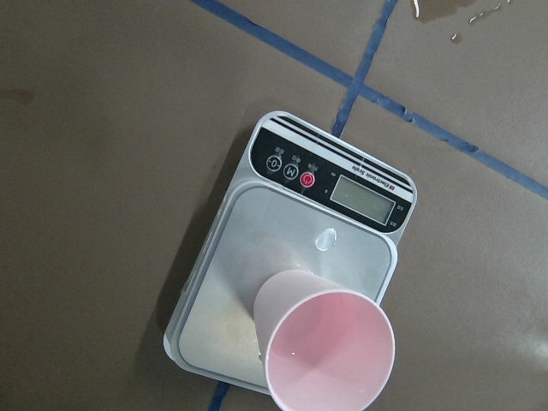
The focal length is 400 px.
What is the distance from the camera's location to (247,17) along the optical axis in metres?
0.30

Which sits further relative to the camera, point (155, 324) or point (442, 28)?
point (442, 28)

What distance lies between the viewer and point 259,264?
0.964 feet

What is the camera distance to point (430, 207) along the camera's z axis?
1.181ft

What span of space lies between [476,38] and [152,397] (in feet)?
1.35

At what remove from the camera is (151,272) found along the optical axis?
0.31 metres

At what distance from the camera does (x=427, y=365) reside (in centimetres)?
38.0

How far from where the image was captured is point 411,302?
0.37 m

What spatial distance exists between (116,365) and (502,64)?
1.374ft

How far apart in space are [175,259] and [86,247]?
66 mm

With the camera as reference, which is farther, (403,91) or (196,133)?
(403,91)

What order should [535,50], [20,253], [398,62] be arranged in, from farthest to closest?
[535,50] → [398,62] → [20,253]

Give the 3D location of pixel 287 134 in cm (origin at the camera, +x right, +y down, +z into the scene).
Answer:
(1.0, -5.5, 30.1)

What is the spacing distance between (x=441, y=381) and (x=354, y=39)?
32.7 cm

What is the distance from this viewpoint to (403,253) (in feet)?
1.18

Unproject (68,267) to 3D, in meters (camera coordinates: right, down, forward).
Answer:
(-0.153, 0.044, 0.296)

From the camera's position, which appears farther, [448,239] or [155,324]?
[448,239]

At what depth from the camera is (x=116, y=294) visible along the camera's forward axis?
30.6 centimetres

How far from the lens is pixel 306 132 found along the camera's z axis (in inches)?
12.00

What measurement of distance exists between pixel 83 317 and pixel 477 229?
1.147ft

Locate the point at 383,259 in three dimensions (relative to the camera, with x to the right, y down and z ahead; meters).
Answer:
(0.086, 0.041, 0.315)

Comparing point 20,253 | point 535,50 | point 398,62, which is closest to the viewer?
point 20,253

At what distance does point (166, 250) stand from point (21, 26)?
0.18 m
